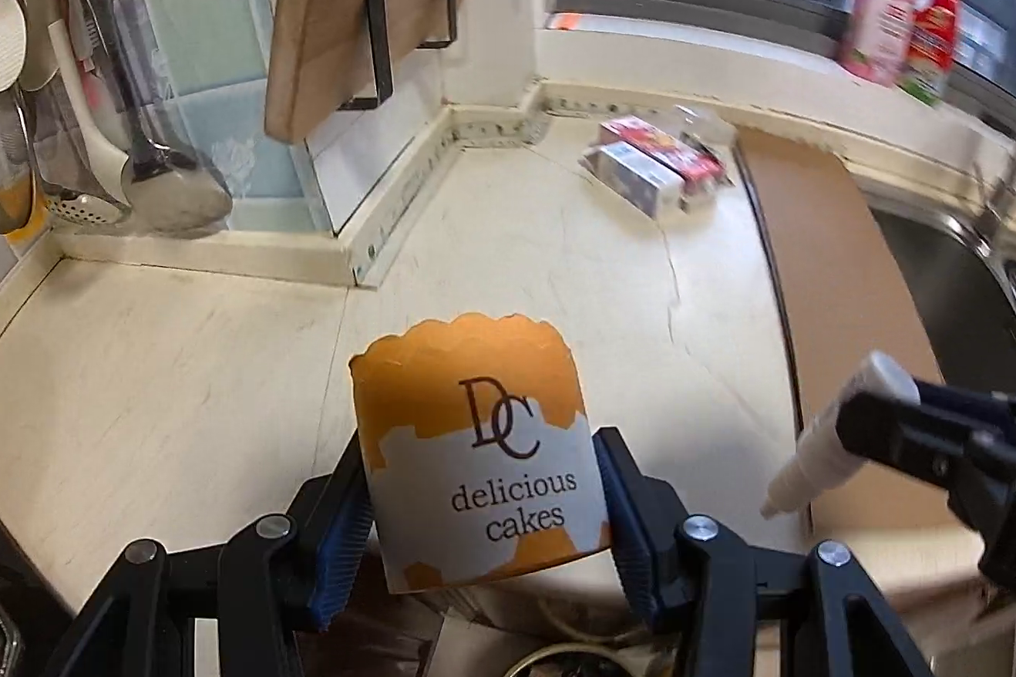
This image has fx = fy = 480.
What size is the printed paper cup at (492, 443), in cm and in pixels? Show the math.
Actual size ≈ 4.7 cm
Endpoints: (366, 468), (588, 425)
Apparent size = √((588 − 366)² + (468 − 425)²) = 226 px
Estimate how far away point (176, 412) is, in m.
0.284
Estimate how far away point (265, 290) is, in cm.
36.8
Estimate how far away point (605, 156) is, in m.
0.437
